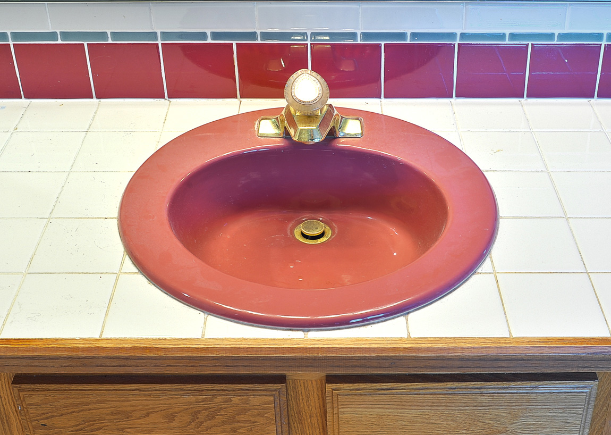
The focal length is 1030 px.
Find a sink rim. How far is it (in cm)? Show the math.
Position in the image: (323, 301)
Edge pixels: (121, 231), (497, 228)
Size in the image = √((497 - 121)² + (231 - 228)²) = 376 px
Actual size ≈ 46.6 cm
Depth = focal length × actual size / size in the image = 1030 × 46.6 / 376 = 127.7 cm
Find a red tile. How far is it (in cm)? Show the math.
Position in the image: (53, 70)
Edge pixels: (15, 58), (90, 81)
Size in the image = √((90 - 15)² + (81 - 58)²) = 78 px
Actual size ≈ 12.0 cm
Depth = focal length × actual size / size in the image = 1030 × 12.0 / 78 = 158.5 cm
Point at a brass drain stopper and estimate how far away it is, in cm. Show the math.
Position in the image: (312, 232)
Edge pixels: (294, 232), (330, 232)
Size in the image = 330 - 294 = 36 px
Actual size ≈ 5.2 cm
Depth = focal length × actual size / size in the image = 1030 × 5.2 / 36 = 148.8 cm
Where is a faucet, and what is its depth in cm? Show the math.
Position in the image: (308, 113)
Edge pixels: (262, 117), (362, 120)
Size in the image = √((362 - 262)² + (120 - 117)²) = 100 px
Actual size ≈ 13.6 cm
Depth = focal length × actual size / size in the image = 1030 × 13.6 / 100 = 140.1 cm
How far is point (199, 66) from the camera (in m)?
1.56
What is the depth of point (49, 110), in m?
1.58
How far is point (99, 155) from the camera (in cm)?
147.5
